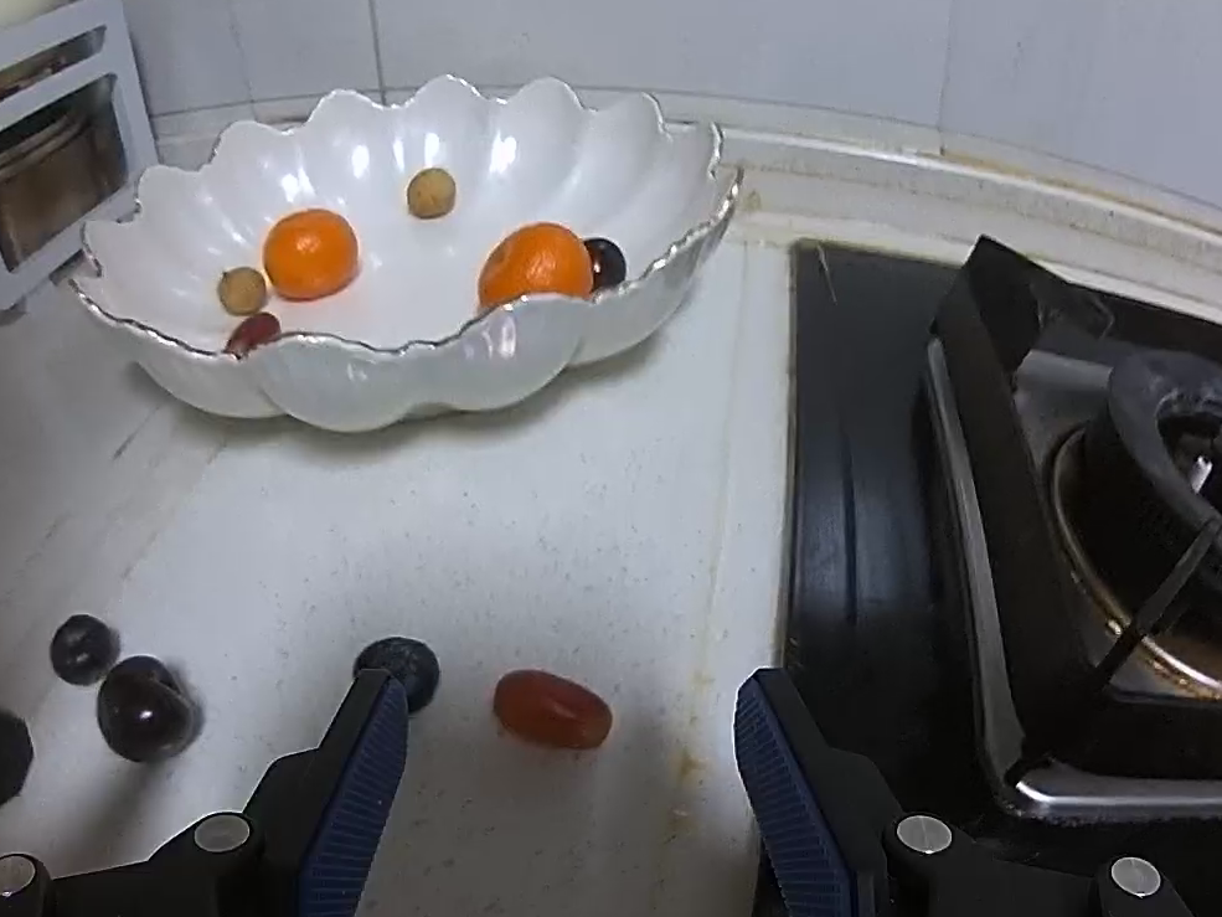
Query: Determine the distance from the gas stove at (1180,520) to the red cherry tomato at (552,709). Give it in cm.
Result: 17.8 centimeters.
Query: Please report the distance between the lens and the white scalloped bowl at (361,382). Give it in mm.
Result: 212 millimeters.
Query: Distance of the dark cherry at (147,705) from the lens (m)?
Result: 0.168 meters.
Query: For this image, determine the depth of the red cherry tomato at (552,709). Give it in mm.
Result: 178 millimeters.
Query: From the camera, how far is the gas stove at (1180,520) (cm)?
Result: 16.1 centimeters.
